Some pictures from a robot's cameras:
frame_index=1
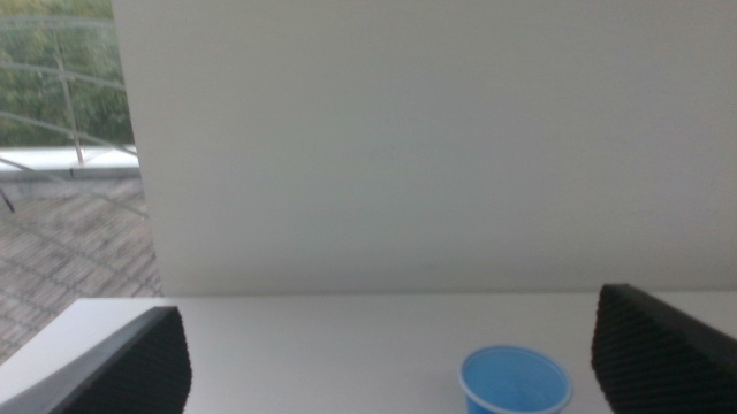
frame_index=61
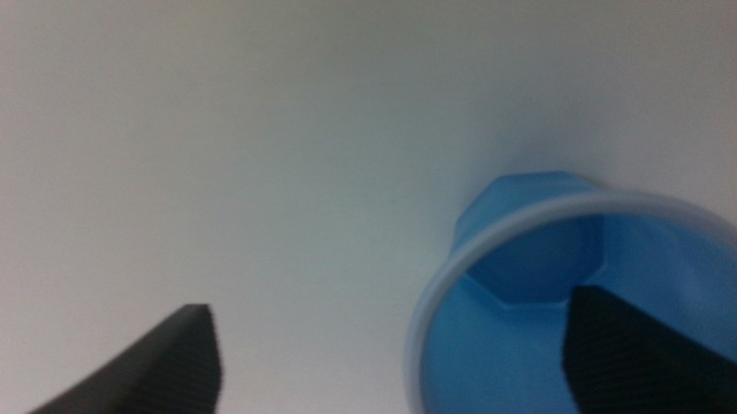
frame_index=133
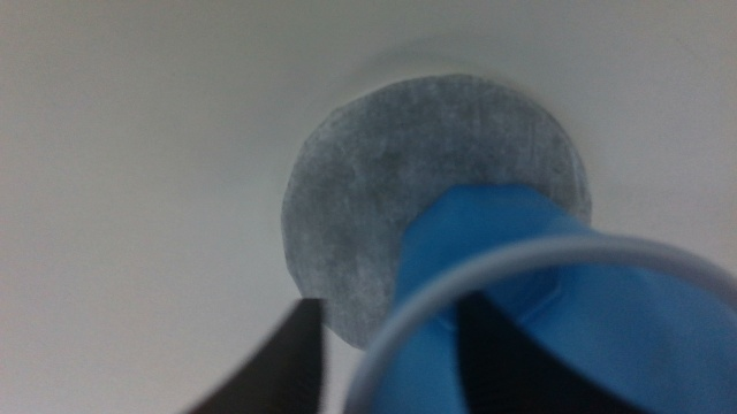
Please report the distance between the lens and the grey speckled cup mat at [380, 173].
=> 14.2 centimeters
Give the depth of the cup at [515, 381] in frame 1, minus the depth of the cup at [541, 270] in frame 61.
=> 21.5 centimeters
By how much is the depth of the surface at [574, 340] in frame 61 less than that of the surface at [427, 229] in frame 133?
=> 3.1 centimeters
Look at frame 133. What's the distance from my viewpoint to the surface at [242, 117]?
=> 14.0 centimeters
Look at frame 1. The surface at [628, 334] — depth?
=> 10.0 centimeters
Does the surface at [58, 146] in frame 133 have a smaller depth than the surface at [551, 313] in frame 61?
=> yes
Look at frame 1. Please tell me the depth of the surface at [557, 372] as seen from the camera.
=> 36.0 centimeters
